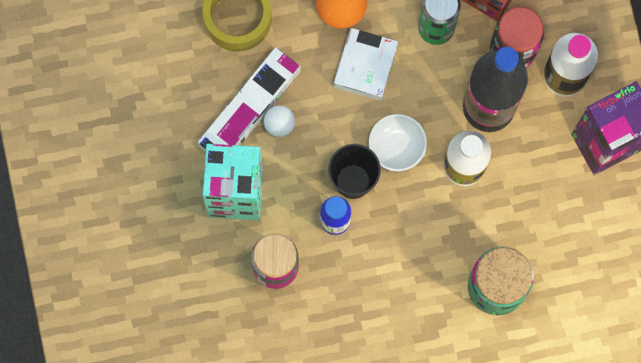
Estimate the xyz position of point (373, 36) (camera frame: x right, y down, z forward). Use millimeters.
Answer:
(76, -207, 3204)

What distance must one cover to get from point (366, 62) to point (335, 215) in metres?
0.25

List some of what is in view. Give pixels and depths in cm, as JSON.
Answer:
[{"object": "box", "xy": [233, 181], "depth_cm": 300.8}]

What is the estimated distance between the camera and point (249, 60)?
3.23m

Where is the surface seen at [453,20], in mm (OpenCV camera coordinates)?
(185, -224, 3110)

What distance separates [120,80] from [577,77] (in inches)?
25.78

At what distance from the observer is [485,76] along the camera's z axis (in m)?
3.00

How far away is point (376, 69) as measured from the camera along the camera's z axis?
10.484 feet

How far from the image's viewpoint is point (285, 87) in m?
3.20

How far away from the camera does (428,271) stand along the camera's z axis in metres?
3.17

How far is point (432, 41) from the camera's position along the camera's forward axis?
10.540 feet

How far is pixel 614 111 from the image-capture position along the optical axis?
9.898 ft

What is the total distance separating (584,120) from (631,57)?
0.652 feet

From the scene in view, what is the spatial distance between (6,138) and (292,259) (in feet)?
1.54

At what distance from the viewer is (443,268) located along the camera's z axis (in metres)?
3.17
